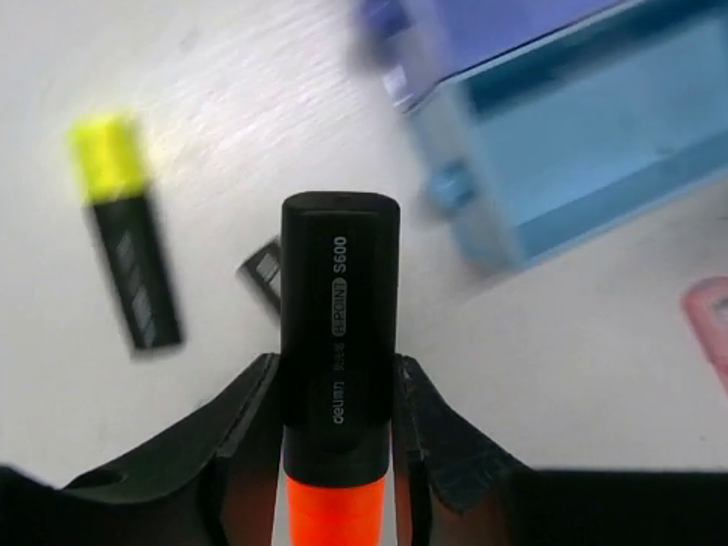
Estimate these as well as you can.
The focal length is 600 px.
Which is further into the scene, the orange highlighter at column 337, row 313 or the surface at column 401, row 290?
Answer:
The surface at column 401, row 290
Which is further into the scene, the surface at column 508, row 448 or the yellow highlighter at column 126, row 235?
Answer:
The surface at column 508, row 448
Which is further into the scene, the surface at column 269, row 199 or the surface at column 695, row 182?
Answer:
The surface at column 269, row 199
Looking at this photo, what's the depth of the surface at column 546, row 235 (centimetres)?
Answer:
25.4cm
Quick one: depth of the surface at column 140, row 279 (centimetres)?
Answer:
26.3cm
